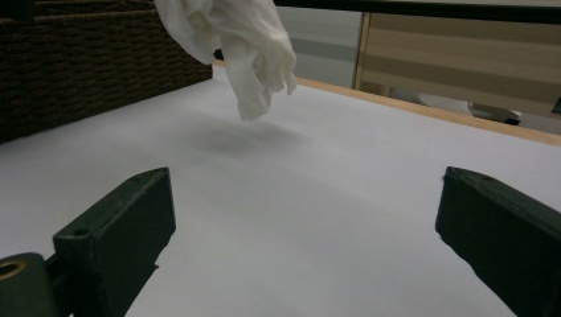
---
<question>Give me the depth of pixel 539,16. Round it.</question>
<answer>About 78 cm</answer>
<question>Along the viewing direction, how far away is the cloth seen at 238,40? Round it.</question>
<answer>About 26 cm</answer>
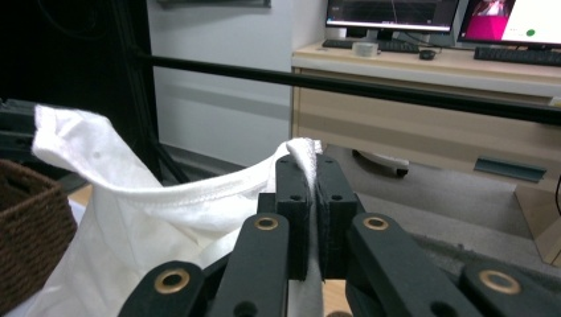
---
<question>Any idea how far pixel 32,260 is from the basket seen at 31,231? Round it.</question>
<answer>About 4 cm</answer>
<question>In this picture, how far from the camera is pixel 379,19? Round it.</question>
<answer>About 141 cm</answer>
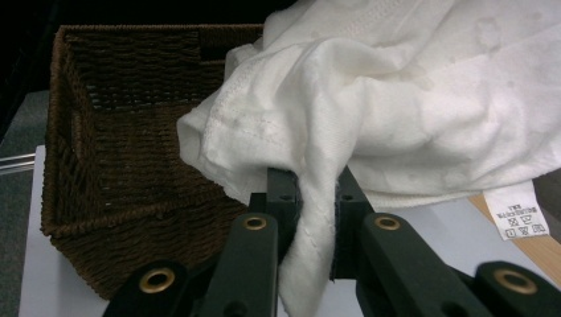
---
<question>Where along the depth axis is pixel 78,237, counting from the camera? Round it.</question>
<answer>About 17 cm</answer>
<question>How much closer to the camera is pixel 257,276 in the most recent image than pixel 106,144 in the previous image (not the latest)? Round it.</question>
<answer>8 cm</answer>
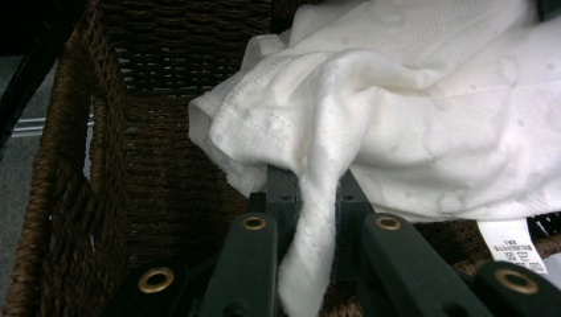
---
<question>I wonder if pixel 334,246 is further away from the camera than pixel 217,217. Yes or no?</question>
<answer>No</answer>
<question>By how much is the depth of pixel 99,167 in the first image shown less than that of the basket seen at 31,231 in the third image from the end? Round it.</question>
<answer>4 cm</answer>
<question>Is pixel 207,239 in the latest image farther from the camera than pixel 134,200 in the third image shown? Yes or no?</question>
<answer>No</answer>
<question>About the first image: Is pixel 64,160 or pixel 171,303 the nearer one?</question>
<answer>Pixel 171,303</answer>
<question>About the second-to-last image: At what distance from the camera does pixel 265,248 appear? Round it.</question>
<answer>About 6 cm</answer>
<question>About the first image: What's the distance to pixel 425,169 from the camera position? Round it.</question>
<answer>About 28 cm</answer>
